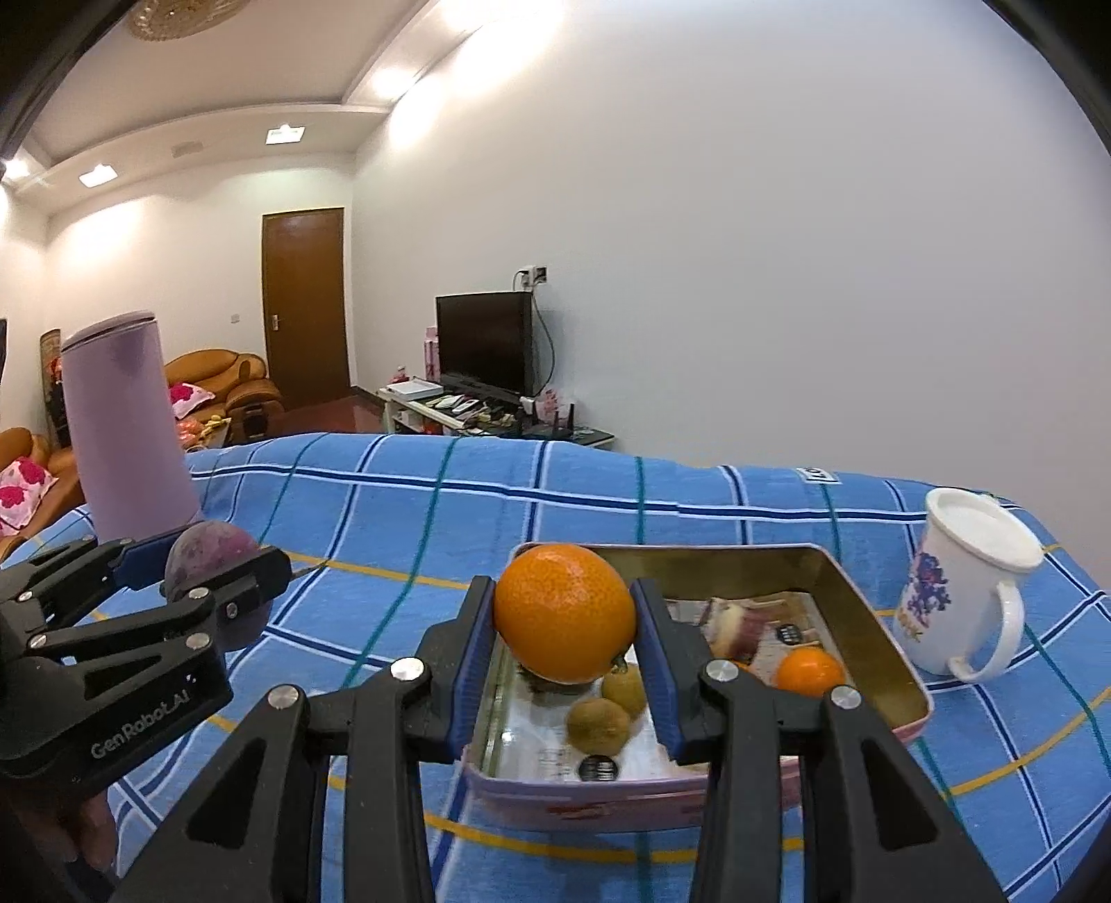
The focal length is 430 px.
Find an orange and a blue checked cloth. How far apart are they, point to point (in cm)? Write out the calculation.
Orange: at (564, 612), depth ≈ 10.1 cm
Blue checked cloth: at (591, 493), depth ≈ 31.4 cm
Gap in the image plane ≈ 3.1 cm
Depth gap = 31.4 - 10.1 = 21.3 cm
Distance = √(gap in the image plane² + depth gap²) = √(3.1² + 21.3²) = 21.5 cm
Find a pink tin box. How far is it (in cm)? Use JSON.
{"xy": [526, 766], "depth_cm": 15.8}
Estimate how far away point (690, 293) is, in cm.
121.9
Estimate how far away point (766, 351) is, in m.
1.089
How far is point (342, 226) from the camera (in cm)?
340.2
